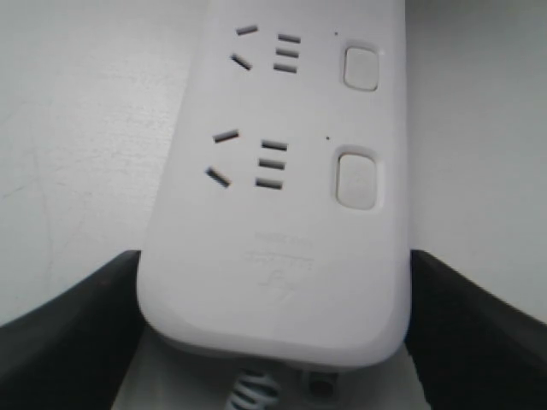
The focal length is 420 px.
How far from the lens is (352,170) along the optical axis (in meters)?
0.12

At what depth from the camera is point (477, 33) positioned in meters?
0.19

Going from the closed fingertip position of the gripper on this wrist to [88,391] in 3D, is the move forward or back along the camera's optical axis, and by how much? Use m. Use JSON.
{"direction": "back", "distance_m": 0.031}

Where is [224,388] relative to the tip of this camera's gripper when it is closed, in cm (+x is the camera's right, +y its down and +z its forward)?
(-1.5, 2.6, 0.2)

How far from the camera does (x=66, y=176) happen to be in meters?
0.14

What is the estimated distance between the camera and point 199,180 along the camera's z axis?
116 mm

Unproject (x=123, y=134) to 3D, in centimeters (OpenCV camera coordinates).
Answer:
(-5.4, -1.9, 15.3)

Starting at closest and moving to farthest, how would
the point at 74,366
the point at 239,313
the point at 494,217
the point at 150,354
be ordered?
the point at 74,366, the point at 239,313, the point at 150,354, the point at 494,217

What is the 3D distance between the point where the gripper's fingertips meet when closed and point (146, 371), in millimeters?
44

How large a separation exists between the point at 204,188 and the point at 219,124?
22 millimetres

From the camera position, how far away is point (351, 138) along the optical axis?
5.04 inches

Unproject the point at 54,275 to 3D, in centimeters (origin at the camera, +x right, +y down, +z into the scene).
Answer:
(-6.7, 2.8, 13.1)

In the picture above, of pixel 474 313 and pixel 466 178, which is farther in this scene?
pixel 466 178

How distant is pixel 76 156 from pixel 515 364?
0.456 ft

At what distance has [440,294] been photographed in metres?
0.10

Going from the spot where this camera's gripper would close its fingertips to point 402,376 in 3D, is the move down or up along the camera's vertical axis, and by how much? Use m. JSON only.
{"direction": "down", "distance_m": 0.025}

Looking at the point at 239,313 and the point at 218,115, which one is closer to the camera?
the point at 239,313

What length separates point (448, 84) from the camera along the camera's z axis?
6.90 inches

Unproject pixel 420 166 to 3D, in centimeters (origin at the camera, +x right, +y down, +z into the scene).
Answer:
(5.5, -0.7, 15.8)

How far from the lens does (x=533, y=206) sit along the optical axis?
0.16 meters

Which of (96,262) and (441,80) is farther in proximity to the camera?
(441,80)

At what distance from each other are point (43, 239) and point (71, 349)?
65 mm

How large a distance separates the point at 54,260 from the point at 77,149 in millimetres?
39

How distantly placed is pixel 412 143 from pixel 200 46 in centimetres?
8.6

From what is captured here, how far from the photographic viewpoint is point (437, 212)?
5.96 inches

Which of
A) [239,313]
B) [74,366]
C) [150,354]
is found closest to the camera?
[74,366]
